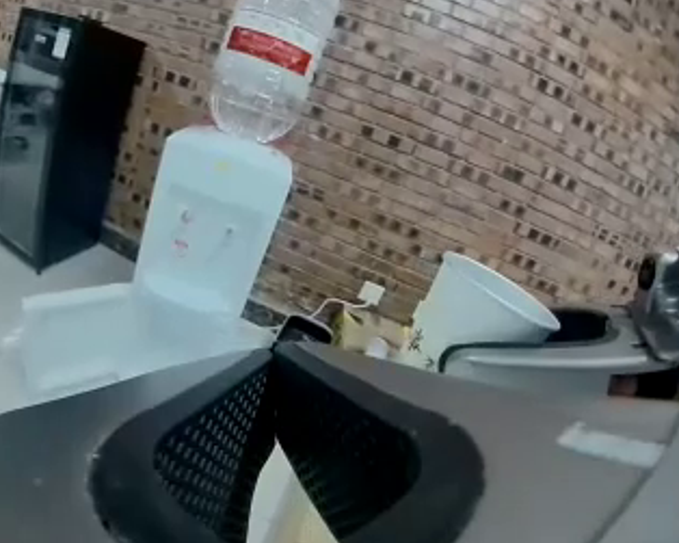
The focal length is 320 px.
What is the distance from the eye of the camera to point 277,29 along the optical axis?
523 mm

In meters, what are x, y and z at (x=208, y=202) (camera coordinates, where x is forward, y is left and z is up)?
(0.648, 0.277, 0.140)

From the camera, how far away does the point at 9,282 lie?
2.869ft

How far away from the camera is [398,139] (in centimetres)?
111.2

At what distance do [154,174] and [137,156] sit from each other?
0.384 ft

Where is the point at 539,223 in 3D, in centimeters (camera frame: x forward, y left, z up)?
(124.2, -78.8, 14.6)

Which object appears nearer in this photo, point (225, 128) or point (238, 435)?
point (238, 435)

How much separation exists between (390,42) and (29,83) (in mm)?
1321

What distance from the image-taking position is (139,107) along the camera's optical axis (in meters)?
1.065

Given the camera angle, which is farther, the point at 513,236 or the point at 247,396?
the point at 513,236

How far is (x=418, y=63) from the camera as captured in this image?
99.0 cm

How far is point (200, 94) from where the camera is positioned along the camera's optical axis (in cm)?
104.3

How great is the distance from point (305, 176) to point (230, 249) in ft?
1.856

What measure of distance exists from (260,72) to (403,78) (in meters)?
0.649

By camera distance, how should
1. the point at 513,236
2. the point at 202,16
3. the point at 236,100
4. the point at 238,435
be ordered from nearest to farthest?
the point at 238,435 < the point at 236,100 < the point at 202,16 < the point at 513,236

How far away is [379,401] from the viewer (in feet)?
0.264

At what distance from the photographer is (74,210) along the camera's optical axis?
1.039 m

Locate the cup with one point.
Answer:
[481,312]
